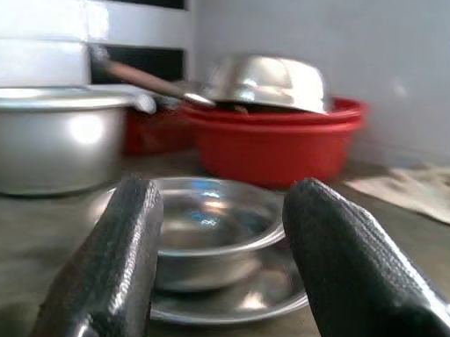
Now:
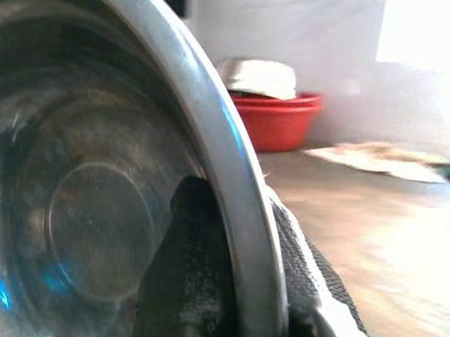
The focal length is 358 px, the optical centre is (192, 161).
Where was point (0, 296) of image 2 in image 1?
out of view
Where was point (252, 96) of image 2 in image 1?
[266, 109]
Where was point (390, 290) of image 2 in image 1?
out of view
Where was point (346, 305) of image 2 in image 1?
on the gripper
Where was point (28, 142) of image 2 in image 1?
out of view
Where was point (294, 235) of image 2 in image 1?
out of view
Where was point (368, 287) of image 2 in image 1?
out of view
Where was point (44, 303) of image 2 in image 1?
out of view
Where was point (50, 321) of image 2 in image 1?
out of view
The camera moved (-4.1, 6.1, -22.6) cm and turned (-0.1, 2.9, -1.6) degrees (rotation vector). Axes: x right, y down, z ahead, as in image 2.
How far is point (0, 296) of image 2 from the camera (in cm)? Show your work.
Same point in image 1: out of view, so can't triangulate
Depth: about 13.7 cm
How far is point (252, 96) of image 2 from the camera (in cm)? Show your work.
Same point in image 1: (266, 109)
Lens distortion: small
Corrected for the turn = (266, 109) rotated by (0.1, -2.9, 1.6) degrees = (249, 111)
Disparity in y = 111 - 96 = 15 px
Pixels from centre = 111 - 161 = -50 px
Depth = (focal length * move down - pixels from centre * move ahead) / disparity = (358 * 6.1 - (-50) * (-22.6)) / 15 = (2183.8 - 1130) / 15 = 1053.8 / 15 = 70.3 cm
